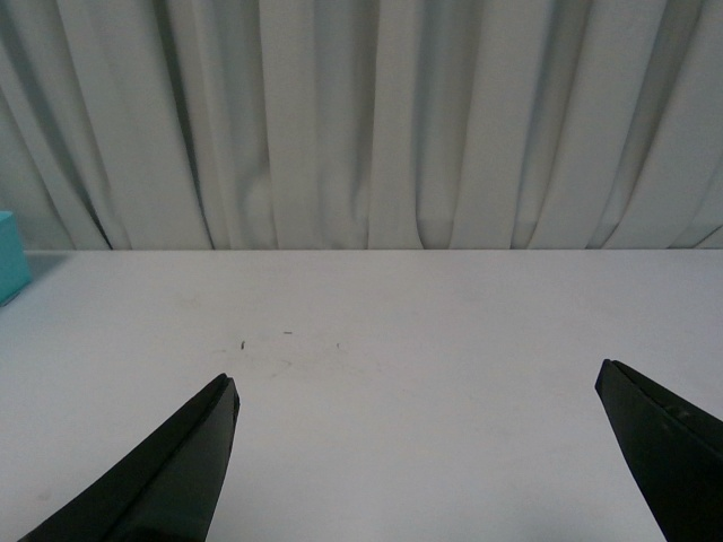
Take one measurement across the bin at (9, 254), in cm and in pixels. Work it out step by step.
Physical span ≈ 10.4 cm
Edges: (15, 217), (15, 295)
Span in pixels = 295 − 217 = 78 px
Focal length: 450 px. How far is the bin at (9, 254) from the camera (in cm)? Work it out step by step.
Distance = focal length × physical span ÷ span in pixels = 450 × 10.4 ÷ 78 = 60.0 cm
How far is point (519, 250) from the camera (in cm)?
71.4
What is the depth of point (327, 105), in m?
0.56
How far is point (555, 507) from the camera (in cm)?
35.1
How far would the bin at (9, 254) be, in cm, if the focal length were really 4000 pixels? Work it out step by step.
Distance = focal length × physical span ÷ span in pixels = 4000 × 10.4 ÷ 78 = 533.3 cm
